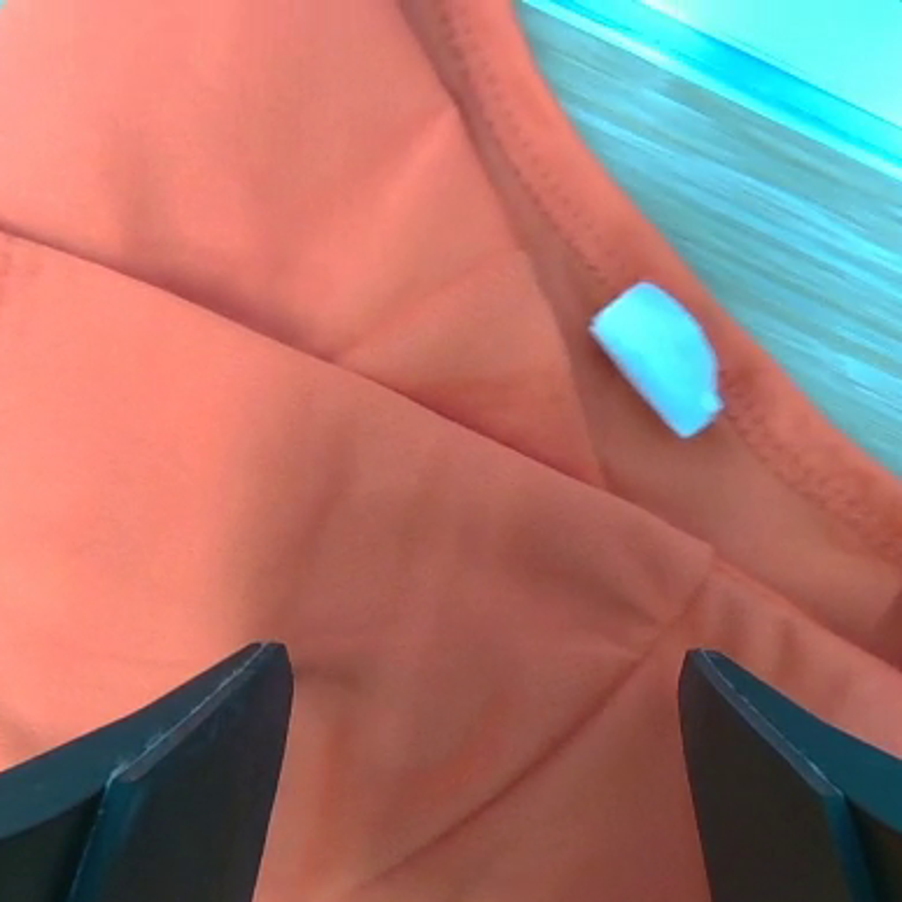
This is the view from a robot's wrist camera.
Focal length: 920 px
> How wide should I open the fingers to get around the small white tag?
1.5 centimeters.
> Please compute the straight-line distance between the pinched orange cloth at (173, 348) and the small white tag at (660, 348).
8.2 centimeters.
> Along whichever side is longest, how long is the small white tag?
2.6 centimeters.
